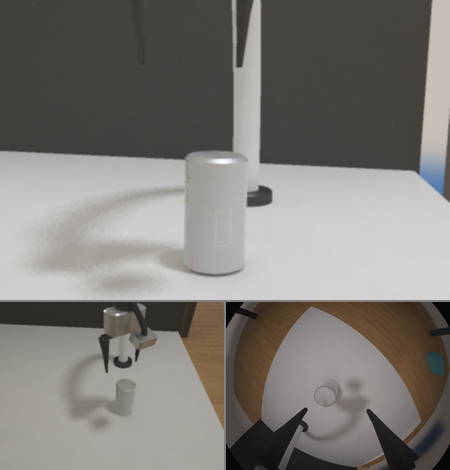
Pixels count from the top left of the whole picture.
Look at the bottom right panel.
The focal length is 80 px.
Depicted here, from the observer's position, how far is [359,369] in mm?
311

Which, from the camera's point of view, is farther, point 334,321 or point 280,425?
point 280,425

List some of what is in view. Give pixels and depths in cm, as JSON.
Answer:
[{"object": "can", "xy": [326, 393], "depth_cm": 21.1}]

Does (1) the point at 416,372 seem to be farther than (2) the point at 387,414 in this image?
Yes

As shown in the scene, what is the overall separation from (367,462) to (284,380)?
1141 millimetres

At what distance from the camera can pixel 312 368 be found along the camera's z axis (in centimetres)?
31.4

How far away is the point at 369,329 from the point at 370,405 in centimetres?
130.1

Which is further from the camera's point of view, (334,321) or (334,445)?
(334,445)

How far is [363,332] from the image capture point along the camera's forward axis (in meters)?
1.03

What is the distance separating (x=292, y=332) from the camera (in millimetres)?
268

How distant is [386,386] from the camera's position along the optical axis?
0.33 m

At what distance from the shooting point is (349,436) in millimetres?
414

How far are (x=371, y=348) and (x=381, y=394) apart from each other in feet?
0.71

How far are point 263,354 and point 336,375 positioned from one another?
79.87 inches

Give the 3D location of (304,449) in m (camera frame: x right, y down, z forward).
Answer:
(-0.296, 0.559, 0.489)

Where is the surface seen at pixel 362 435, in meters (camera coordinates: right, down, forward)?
(0.156, 0.314, 0.411)

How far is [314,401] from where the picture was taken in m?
0.35

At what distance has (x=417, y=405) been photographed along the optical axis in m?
1.37
